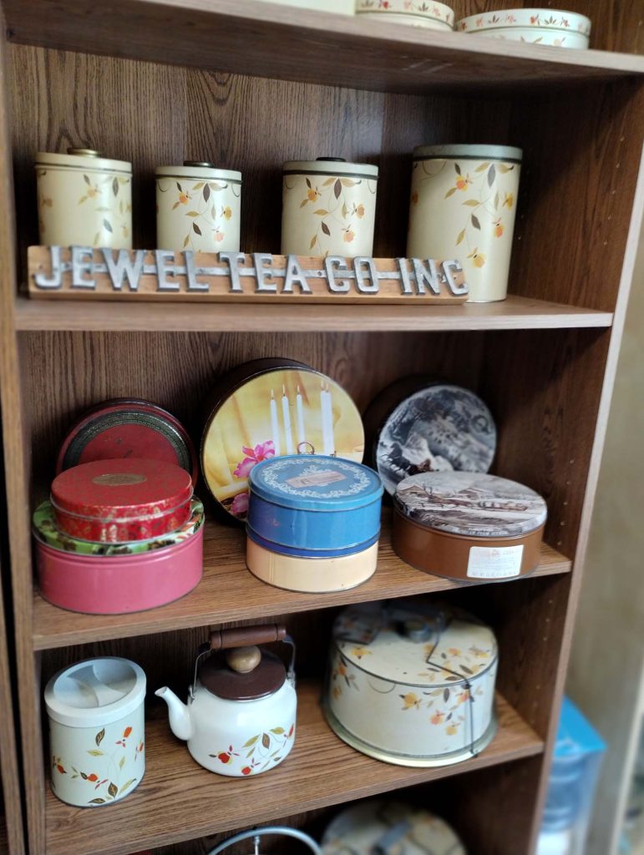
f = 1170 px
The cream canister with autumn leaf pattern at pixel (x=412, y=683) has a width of twenty-seven centimetres.
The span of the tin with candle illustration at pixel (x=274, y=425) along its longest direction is twenty-two centimetres.
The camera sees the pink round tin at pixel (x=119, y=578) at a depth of one hundred forty-four centimetres.
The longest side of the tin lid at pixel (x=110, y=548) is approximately twenty centimetres.
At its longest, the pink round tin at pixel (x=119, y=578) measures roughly twenty centimetres.
